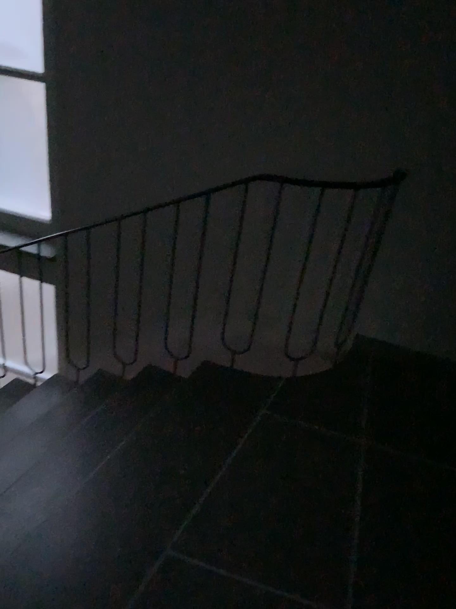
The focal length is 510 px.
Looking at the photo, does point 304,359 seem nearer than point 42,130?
Yes

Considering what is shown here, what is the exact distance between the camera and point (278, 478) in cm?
178

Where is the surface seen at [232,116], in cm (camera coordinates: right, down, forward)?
(3, -83, 231)

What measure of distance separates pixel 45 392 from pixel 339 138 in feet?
6.43

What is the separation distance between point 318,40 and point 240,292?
1207mm

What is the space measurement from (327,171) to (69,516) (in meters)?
1.71

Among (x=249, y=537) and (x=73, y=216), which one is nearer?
(x=249, y=537)

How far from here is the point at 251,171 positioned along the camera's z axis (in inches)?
94.1

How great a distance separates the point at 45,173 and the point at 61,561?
7.64 feet

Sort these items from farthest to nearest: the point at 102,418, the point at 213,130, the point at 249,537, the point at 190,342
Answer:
the point at 190,342
the point at 213,130
the point at 102,418
the point at 249,537

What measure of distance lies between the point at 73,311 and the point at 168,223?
98 cm

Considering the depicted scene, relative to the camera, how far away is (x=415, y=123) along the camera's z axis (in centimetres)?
208

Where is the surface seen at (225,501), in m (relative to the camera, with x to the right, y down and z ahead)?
(0.00, 0.67, 1.67)

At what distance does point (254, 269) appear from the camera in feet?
8.31

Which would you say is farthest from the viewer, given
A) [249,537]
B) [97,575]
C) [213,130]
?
[213,130]

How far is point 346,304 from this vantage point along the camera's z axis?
2539mm

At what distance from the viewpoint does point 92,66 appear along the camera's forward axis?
2.42 m

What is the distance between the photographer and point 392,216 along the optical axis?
7.45 ft

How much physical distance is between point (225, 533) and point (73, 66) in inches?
86.5

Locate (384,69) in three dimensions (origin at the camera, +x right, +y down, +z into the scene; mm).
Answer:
(636, -922, 2037)

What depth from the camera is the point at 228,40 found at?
2.17m

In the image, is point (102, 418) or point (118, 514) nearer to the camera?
point (118, 514)

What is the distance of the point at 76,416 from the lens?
2289mm
